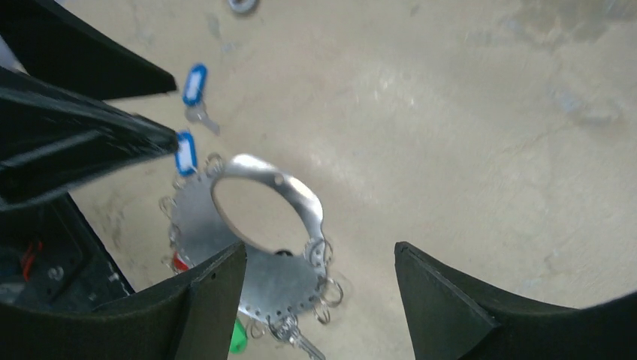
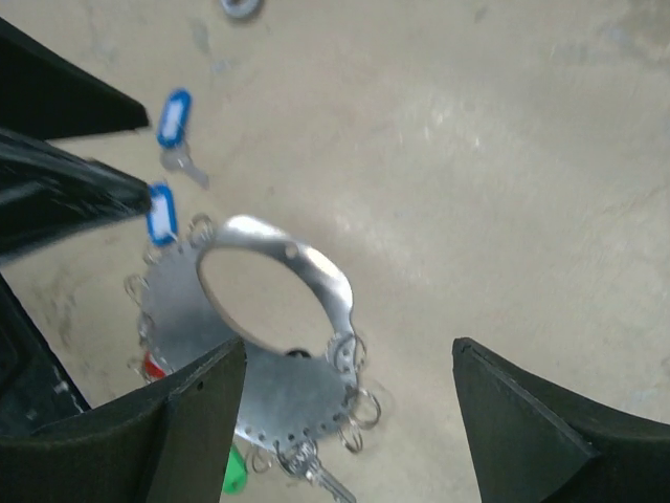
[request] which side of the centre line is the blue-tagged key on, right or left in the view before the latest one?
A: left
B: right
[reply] A
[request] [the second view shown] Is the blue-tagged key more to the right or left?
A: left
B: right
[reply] A
